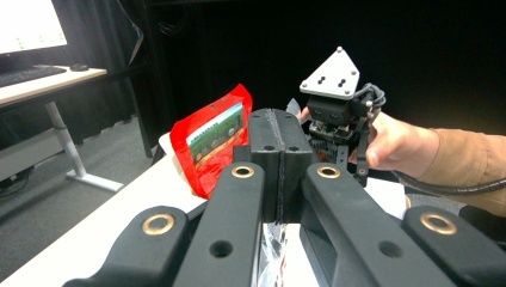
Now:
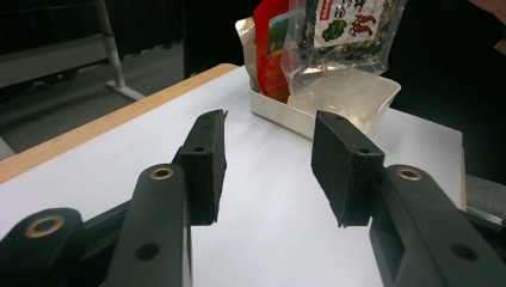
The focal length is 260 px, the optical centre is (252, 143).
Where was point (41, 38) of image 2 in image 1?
out of view
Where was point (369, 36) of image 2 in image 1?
hidden
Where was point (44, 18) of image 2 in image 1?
out of view
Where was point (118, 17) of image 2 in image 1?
[72, 105]
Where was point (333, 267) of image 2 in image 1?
out of view
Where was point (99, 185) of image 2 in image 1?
out of view
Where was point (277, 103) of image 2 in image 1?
hidden
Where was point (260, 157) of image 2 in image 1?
hidden
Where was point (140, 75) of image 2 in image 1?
[102, 158]
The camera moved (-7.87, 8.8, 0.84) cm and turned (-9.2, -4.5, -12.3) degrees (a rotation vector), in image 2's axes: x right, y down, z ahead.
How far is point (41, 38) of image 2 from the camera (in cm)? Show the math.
Same point in image 1: out of view, so can't triangulate
Depth ≈ 160.8 cm
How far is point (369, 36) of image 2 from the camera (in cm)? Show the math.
Same point in image 1: hidden, so can't triangulate
Depth ≈ 37.3 cm
